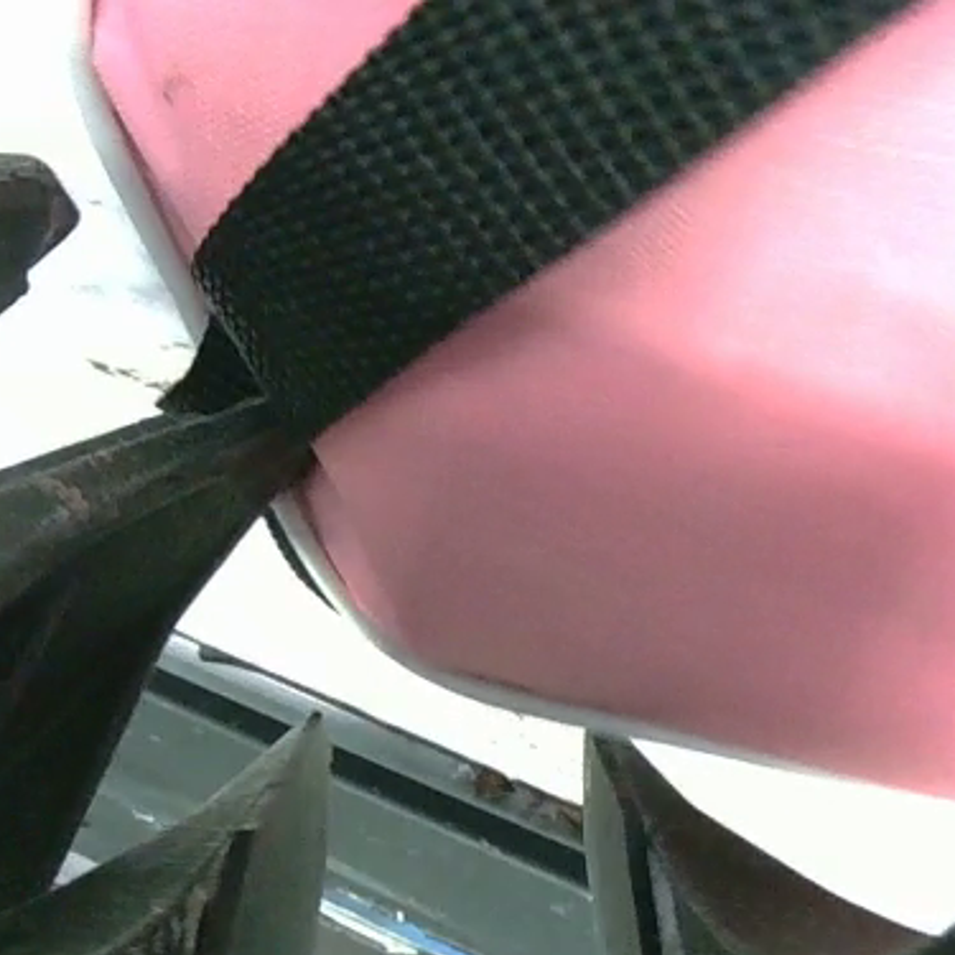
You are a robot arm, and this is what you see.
(1) The bag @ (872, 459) — left of the gripper or not?
Solution: No
(2) How far is the fingertip position from the black strap in inches? Reply in plain English.
Solution: The gap is 3.8 inches.
